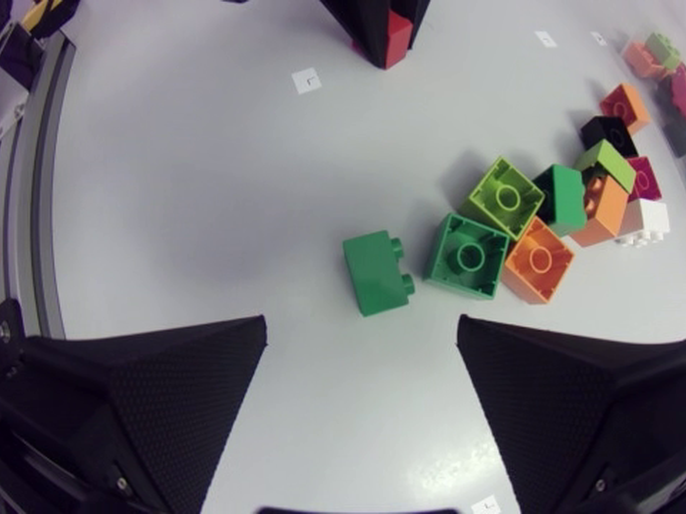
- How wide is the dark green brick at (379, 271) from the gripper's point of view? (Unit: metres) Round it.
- 0.02 m.
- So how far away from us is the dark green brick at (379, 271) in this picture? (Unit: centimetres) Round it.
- 13 cm.
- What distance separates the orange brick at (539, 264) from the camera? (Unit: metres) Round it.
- 0.15 m.
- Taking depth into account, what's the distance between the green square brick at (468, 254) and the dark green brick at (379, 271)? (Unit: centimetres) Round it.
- 5 cm.
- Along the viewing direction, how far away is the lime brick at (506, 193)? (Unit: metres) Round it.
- 0.15 m.
